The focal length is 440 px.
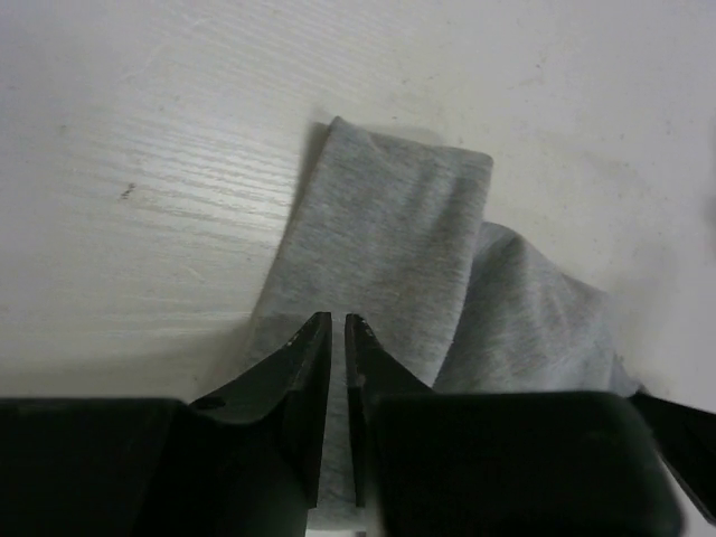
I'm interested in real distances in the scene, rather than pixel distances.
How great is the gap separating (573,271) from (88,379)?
10.69 inches

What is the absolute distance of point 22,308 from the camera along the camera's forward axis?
11.9cm

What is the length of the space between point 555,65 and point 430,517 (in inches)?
11.47

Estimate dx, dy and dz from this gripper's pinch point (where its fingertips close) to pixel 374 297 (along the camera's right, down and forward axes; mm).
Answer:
(14, -8, 23)

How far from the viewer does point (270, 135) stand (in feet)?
0.52

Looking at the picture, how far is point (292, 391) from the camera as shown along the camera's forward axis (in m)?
0.08

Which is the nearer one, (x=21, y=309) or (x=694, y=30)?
(x=21, y=309)

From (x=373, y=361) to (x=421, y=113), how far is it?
0.14m

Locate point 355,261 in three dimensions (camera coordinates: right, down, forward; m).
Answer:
(0.002, -0.005, 0.171)

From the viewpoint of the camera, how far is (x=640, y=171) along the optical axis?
32.7 cm

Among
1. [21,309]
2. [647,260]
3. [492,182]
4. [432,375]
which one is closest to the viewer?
[21,309]

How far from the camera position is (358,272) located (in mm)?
171

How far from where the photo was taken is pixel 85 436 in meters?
0.03

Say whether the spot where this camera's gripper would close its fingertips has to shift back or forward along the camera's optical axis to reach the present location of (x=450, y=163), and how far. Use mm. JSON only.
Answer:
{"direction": "forward", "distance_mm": 35}

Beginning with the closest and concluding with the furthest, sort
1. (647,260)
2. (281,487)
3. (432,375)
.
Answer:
(281,487), (432,375), (647,260)

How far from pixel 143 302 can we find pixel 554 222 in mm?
232

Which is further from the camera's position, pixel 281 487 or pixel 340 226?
pixel 340 226

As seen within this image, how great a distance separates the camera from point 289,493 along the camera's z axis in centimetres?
6.3

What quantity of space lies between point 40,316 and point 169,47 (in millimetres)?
90

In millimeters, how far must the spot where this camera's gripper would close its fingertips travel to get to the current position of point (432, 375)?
47

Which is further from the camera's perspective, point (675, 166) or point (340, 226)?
point (675, 166)

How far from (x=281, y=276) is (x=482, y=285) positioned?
95 mm

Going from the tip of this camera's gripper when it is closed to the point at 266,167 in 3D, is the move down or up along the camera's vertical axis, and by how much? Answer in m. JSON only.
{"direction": "up", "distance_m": 0.055}

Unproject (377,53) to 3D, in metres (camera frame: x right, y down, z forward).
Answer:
(0.012, -0.093, 0.182)

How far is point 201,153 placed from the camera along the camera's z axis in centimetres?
14.4

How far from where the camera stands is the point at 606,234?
303 mm

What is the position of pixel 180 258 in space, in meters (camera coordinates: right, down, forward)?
(-0.055, -0.005, 0.142)
